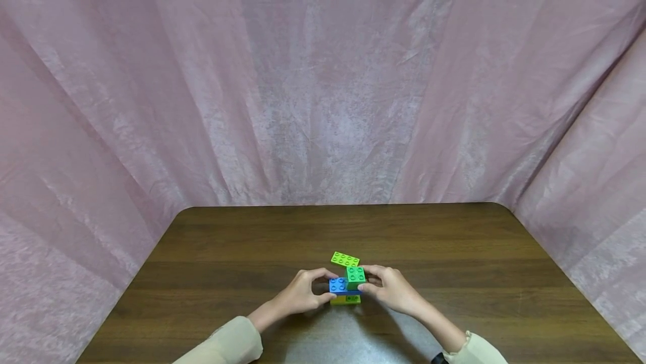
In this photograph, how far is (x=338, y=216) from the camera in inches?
29.16

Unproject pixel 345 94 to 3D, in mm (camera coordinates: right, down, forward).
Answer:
(41, -198, 505)

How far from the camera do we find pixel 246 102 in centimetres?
51.4

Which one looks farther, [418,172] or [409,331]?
[418,172]

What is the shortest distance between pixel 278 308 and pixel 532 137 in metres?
0.646

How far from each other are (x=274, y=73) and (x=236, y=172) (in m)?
0.319

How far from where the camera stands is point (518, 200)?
27.06 inches

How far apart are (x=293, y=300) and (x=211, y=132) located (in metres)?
0.444

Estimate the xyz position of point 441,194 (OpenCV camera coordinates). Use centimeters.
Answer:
(34.8, 4.6, 73.2)

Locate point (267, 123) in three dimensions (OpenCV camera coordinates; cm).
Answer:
(-13.3, -14.3, 55.1)

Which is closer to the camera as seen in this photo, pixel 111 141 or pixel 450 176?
pixel 111 141

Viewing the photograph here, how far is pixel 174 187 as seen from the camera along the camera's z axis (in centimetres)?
69.8

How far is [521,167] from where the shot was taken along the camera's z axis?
64.1cm

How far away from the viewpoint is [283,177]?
0.676 metres

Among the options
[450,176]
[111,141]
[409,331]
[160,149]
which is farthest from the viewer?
[450,176]

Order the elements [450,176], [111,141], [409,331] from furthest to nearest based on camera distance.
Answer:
[450,176], [111,141], [409,331]

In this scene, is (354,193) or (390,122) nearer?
(390,122)

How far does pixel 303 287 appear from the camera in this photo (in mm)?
438

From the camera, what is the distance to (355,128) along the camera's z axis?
1.835 ft

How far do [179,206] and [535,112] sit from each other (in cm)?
93.6

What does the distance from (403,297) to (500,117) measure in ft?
1.458

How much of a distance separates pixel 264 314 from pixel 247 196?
0.416 m

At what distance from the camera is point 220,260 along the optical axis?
0.611 metres
